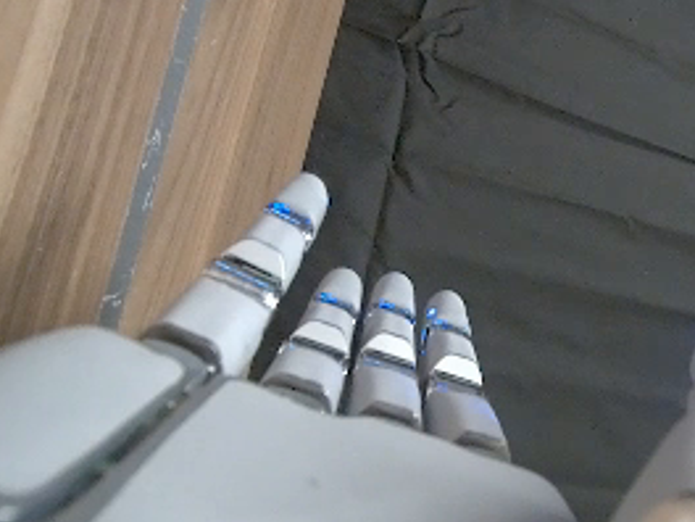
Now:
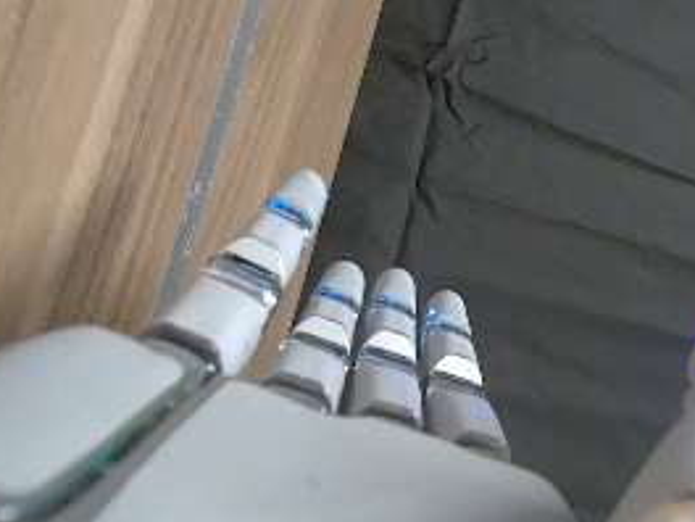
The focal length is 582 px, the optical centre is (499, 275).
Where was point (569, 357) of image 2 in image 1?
[552, 331]
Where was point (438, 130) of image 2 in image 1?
[413, 104]
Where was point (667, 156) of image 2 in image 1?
[645, 128]
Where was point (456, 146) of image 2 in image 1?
[433, 120]
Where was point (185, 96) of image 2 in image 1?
[138, 31]
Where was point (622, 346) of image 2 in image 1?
[605, 319]
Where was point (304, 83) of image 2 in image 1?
[270, 41]
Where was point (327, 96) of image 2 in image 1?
[296, 60]
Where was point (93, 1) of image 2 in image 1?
out of view
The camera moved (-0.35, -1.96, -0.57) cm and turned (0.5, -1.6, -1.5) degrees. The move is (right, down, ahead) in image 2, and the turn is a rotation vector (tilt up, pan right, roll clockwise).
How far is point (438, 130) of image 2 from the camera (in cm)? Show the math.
Match in image 1: (413, 104)
Lens distortion: small, but non-square pixels can throw off triangulation
Depth ≈ 62.0 cm
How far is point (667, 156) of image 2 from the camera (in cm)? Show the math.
Match in image 1: (645, 128)
Lens distortion: small, but non-square pixels can throw off triangulation
Depth ≈ 68.5 cm
